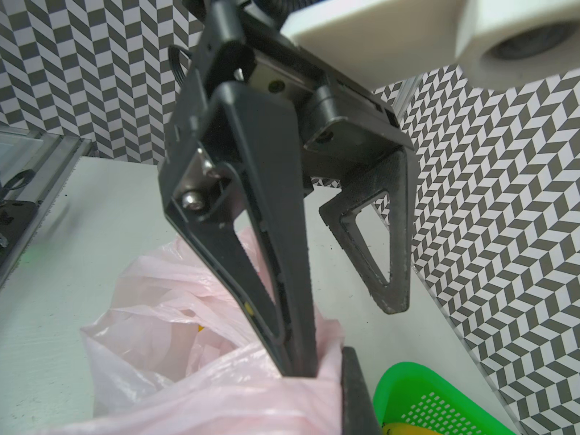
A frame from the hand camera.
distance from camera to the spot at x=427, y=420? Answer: 28.2 centimeters
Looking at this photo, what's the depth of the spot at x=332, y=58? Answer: 9.2 centimeters
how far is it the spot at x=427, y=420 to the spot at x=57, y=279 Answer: 52.8 centimeters
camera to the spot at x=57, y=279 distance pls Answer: 38.6 centimeters
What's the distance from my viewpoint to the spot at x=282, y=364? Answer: 7.7 centimeters
